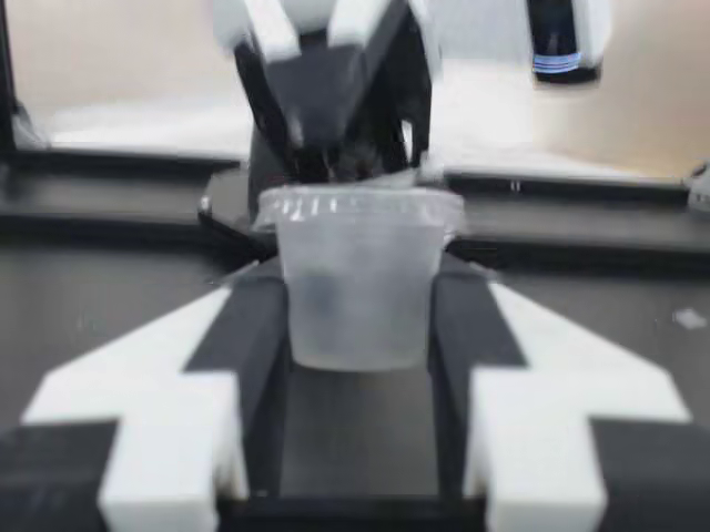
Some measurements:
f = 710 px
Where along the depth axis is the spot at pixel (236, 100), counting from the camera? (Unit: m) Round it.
Measured from the camera, the spot at pixel (236, 100) is 0.80 m away.

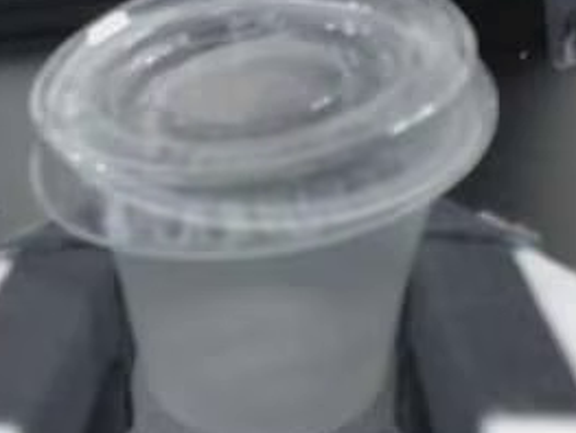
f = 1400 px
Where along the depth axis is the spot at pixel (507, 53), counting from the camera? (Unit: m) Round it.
Measured from the camera, the spot at pixel (507, 53) is 0.51 m away.

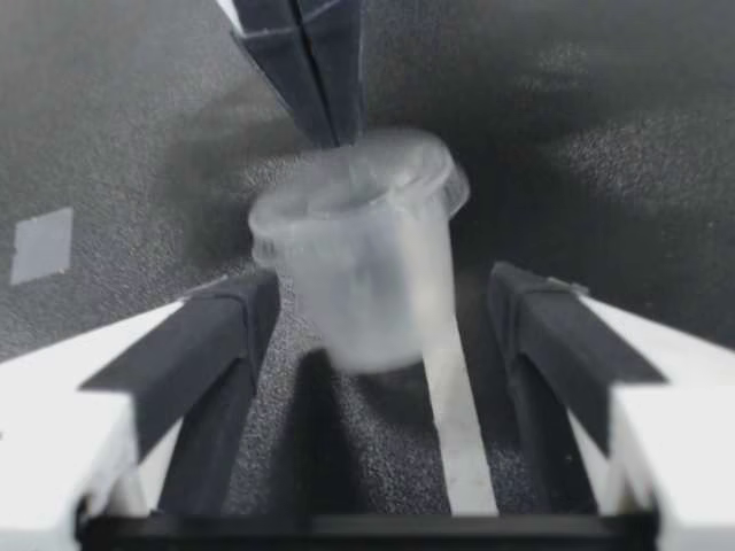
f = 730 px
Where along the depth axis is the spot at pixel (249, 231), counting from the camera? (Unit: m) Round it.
Measured from the camera, the spot at pixel (249, 231) is 0.19 m away.

